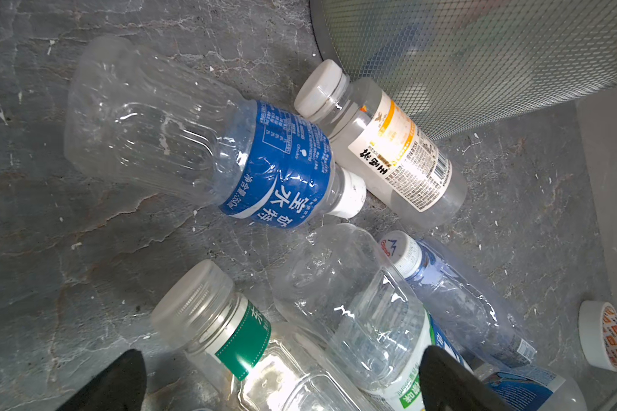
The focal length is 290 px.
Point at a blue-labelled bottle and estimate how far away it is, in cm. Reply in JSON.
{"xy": [163, 129], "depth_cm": 12.2}
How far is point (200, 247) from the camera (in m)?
0.181
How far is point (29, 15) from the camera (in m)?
0.154
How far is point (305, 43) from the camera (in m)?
0.246
